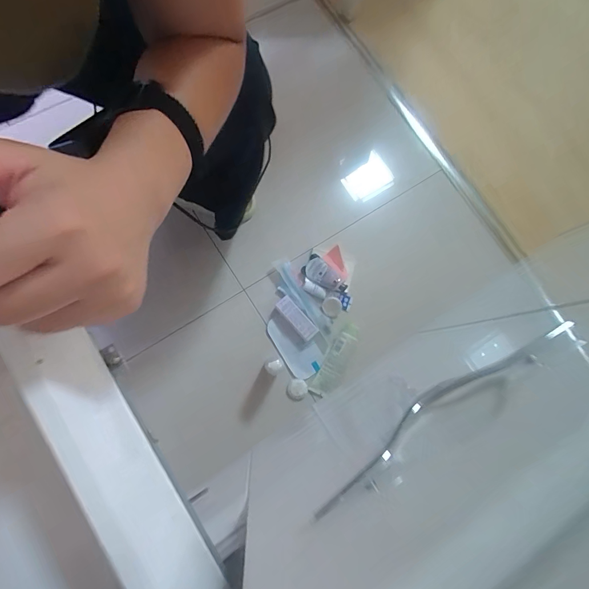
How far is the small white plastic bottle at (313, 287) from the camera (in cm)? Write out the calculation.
Edges: (303, 283), (326, 297)
Real size ≈ 5.7 cm
Size in pixels = √((326 - 303)² + (297 - 283)²) = 27 px
Focal length ≈ 340 px
Depth = focal length × real size / size in pixels = 340 × 5.7 / 27 = 71.8 cm
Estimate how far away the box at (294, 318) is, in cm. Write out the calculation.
Edges: (279, 299), (313, 337)
Real size ≈ 10.6 cm
Size in pixels = √((313 - 279)² + (337 - 299)²) = 51 px
Depth = focal length × real size / size in pixels = 340 × 10.6 / 51 = 70.7 cm
